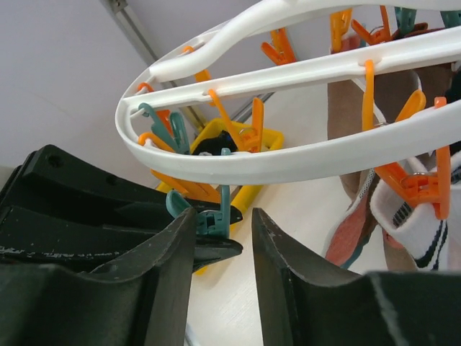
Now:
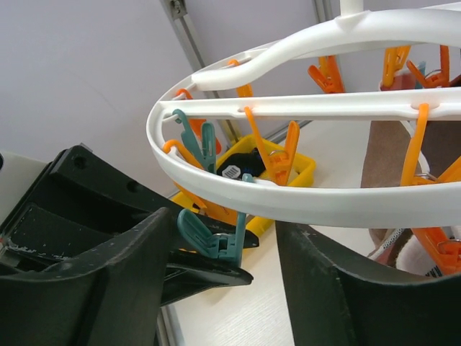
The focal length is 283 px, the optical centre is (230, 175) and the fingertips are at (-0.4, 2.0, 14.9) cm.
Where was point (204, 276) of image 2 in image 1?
[198, 255]
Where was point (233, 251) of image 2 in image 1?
[221, 225]
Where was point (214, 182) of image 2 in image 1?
[194, 162]
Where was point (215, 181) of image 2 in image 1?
[195, 160]
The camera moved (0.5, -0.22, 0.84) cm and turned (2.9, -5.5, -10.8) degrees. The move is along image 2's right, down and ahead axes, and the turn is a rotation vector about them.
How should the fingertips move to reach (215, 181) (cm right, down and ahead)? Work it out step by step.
Match in image 1: (195, 160)
Lens distortion: too large to triangulate
Estimated depth: about 13.2 cm
Right of the camera = (x - centre x) * depth / focal length = (215 - 230) * 13.2 / 283 = -0.7 cm
Down from the camera = (y - centre y) * depth / focal length = (181 - 175) * 13.2 / 283 = 0.3 cm
From the fingertips = (right, down, depth) - fingertips = (-0.7, 0.3, 13.2) - (-0.4, 2.0, 14.9) = (-0.3, -1.7, -1.7) cm
Between the fingers? no
